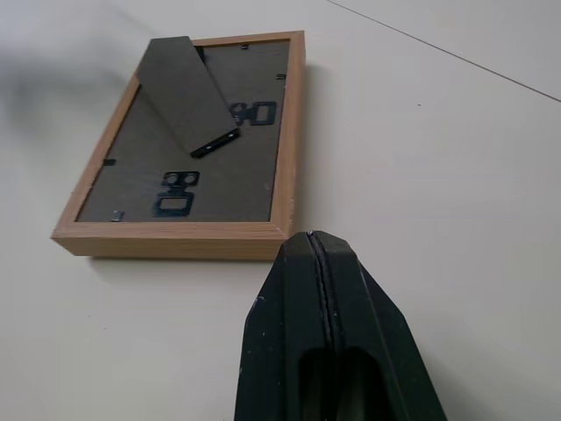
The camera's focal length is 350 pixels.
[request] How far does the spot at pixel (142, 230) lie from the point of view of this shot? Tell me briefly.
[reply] The depth of the spot at pixel (142, 230) is 16.3cm.
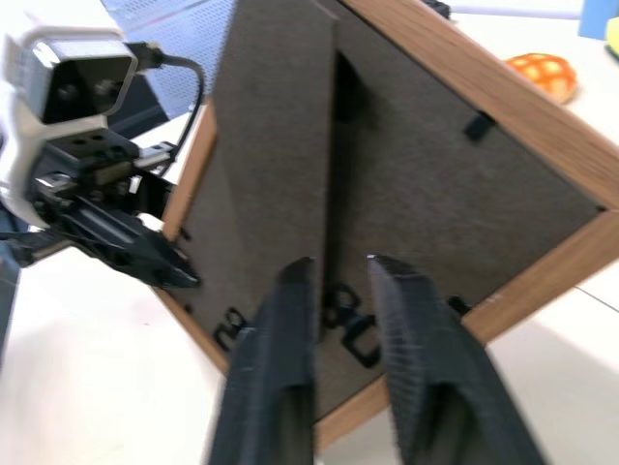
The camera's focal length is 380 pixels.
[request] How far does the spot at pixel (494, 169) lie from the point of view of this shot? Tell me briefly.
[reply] The depth of the spot at pixel (494, 169) is 9.9cm.
